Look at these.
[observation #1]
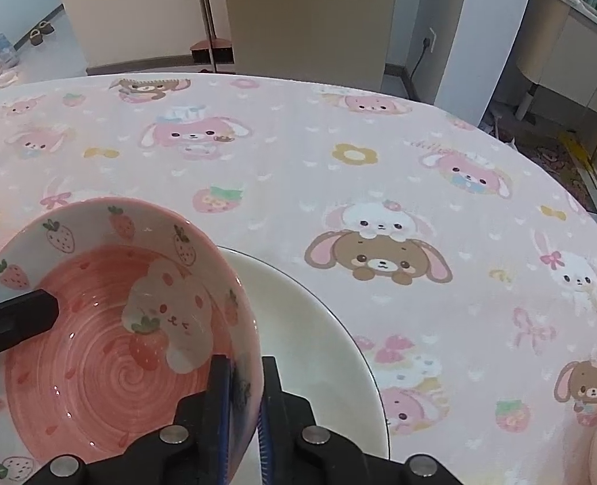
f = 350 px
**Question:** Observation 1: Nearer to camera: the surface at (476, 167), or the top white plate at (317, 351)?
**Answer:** the top white plate at (317, 351)

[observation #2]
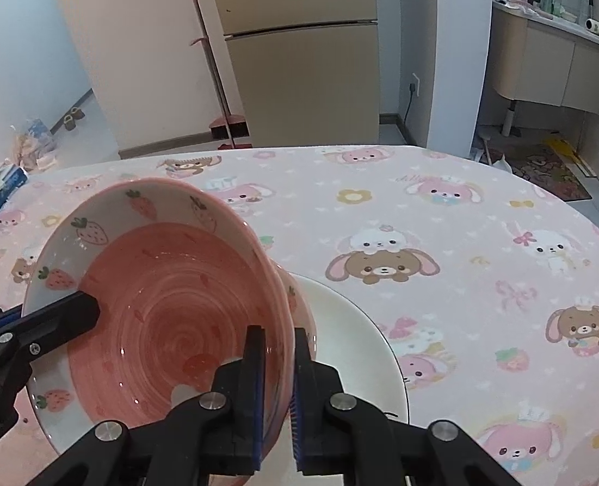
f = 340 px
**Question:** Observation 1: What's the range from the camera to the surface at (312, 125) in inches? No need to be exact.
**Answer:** approx. 11 inches

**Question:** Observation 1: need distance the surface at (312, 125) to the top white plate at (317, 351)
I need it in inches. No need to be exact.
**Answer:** approx. 8 inches

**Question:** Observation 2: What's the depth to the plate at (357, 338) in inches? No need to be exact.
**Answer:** approx. 8 inches

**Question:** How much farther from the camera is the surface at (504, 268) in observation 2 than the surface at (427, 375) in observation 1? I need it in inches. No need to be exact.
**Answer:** 3 inches

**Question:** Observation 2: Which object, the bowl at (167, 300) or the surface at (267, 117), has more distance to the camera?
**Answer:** the surface at (267, 117)

